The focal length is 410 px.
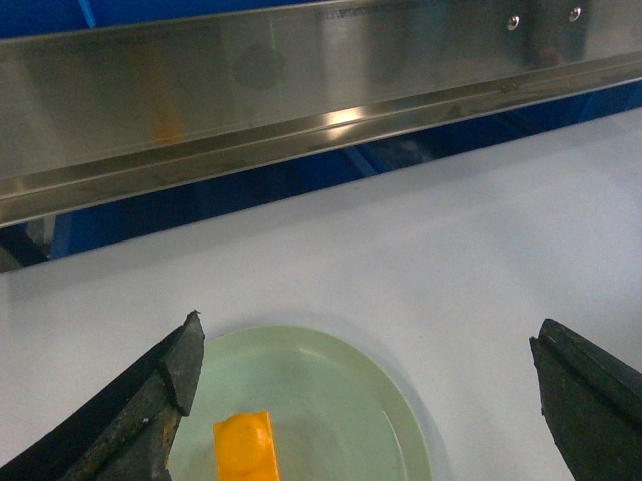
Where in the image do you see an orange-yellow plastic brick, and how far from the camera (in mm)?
(246, 445), 191 mm

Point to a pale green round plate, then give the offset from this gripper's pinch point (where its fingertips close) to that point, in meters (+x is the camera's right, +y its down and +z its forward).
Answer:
(351, 392), offset (0.005, 0.072, 0.165)

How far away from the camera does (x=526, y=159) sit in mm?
429

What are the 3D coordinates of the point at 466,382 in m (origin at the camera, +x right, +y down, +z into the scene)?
(0.094, 0.093, 0.280)

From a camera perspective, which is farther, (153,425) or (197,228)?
(197,228)

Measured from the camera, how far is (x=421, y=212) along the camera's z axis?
37.3 centimetres

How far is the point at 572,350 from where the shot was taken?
0.284 feet

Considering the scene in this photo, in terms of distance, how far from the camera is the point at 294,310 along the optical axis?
305 mm

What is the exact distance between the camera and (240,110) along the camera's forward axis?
249 mm

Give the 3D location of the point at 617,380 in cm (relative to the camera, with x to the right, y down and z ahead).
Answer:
(5.4, 2.5, 7.6)

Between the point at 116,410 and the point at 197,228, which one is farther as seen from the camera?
the point at 197,228

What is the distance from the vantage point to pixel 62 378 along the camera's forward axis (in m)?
0.266

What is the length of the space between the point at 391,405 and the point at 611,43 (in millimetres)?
353

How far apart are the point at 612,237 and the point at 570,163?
101mm

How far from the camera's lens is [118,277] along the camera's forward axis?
1.030 ft

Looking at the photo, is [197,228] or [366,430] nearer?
[366,430]

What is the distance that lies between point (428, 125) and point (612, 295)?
207 millimetres

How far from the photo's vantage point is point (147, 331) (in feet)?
0.945

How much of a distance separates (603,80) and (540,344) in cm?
38.6
